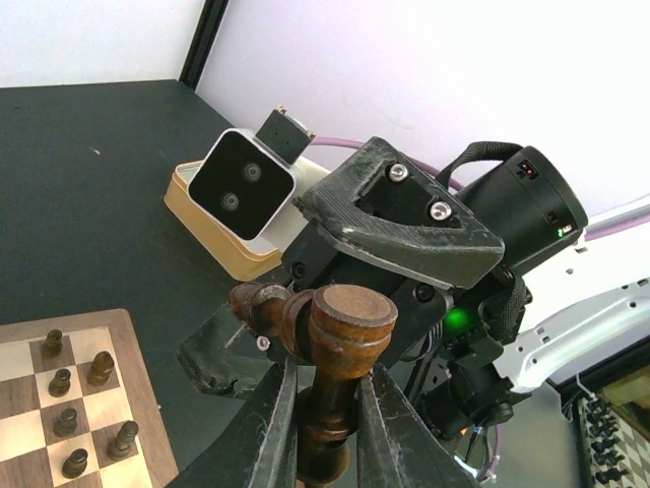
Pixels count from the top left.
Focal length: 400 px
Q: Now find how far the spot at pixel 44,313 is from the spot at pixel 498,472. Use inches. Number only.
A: 23.6
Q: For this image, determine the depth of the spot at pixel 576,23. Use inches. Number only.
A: 22.6
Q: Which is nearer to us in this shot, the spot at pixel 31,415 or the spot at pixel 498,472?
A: spot at pixel 31,415
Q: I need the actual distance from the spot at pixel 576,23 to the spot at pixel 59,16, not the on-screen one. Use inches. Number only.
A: 30.1
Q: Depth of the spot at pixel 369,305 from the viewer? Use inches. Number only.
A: 3.4
